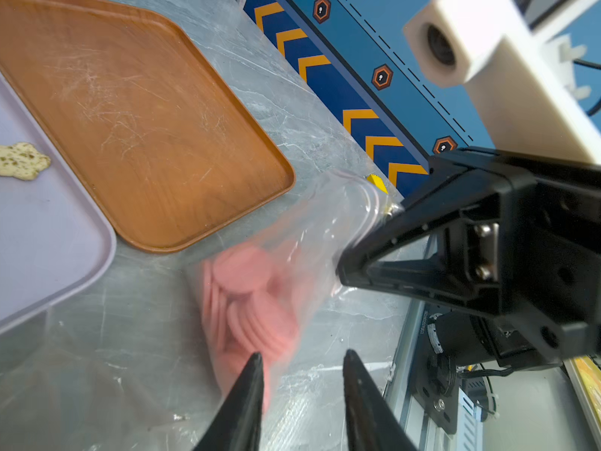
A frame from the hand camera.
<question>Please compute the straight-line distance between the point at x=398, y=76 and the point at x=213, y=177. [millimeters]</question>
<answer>460 mm</answer>
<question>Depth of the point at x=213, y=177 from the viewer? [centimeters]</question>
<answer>28.0 cm</answer>
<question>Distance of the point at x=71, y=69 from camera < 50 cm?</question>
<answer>yes</answer>
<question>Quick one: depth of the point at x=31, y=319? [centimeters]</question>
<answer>15.5 cm</answer>
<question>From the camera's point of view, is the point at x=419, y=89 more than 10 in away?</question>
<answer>yes</answer>
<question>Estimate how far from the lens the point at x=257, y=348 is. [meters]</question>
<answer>0.153 m</answer>
